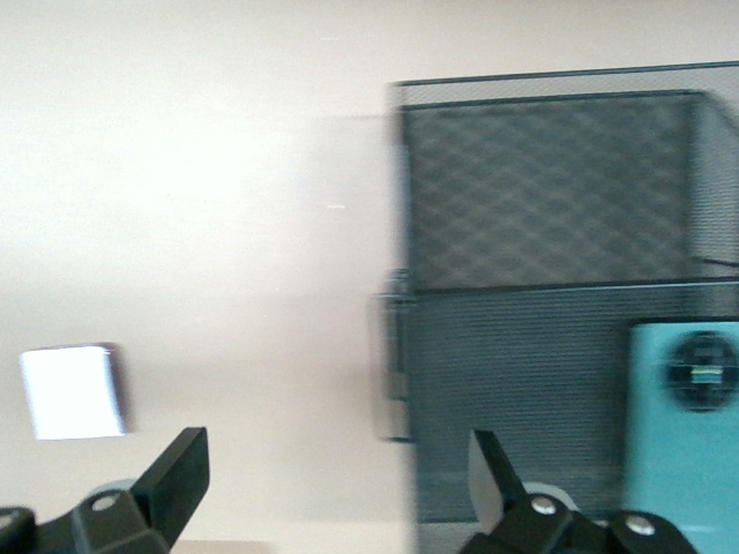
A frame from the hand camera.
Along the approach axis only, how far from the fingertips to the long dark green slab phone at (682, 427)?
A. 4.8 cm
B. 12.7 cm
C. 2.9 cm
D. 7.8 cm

D

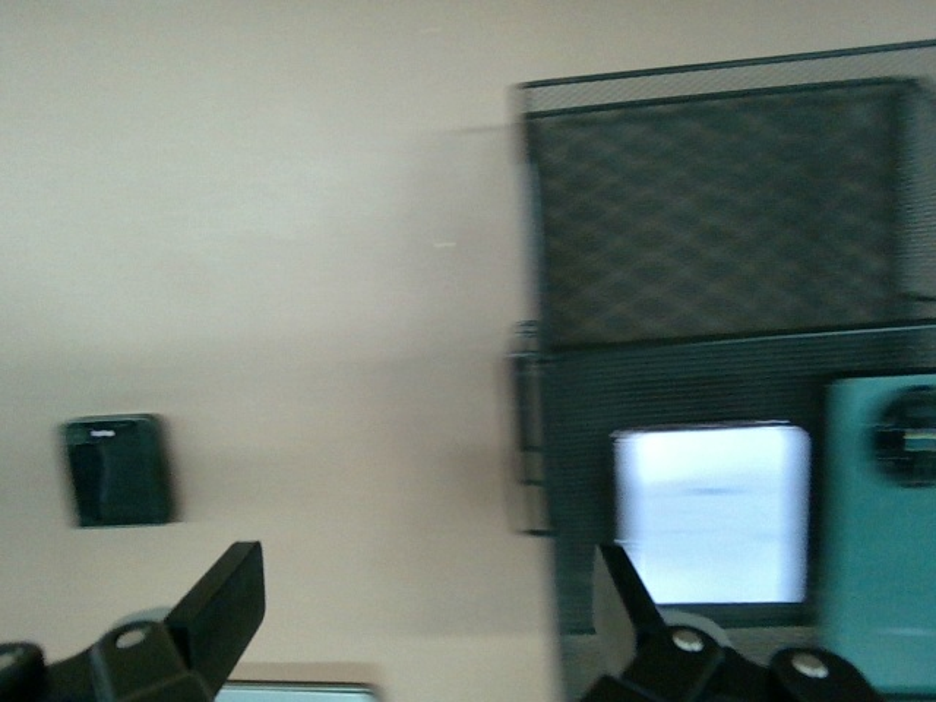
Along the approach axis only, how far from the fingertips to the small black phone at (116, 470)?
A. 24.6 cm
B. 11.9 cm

A

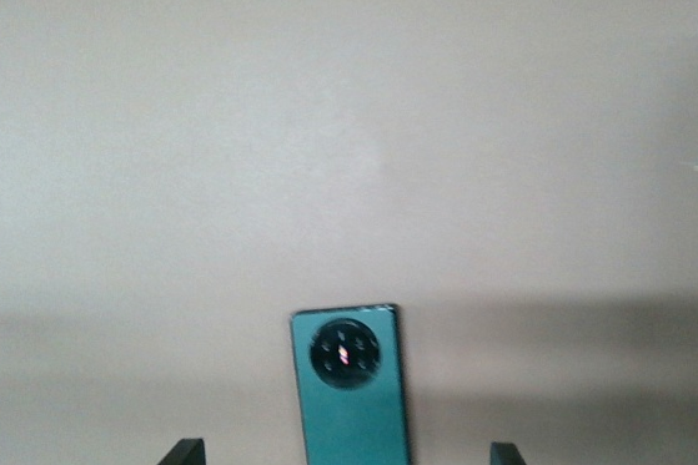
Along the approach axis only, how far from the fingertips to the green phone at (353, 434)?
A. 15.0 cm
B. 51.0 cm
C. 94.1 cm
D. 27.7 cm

A

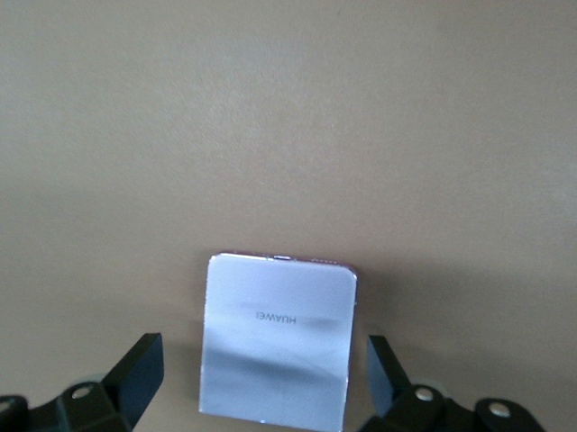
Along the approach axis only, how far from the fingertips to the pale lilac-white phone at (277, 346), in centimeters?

0.6 cm

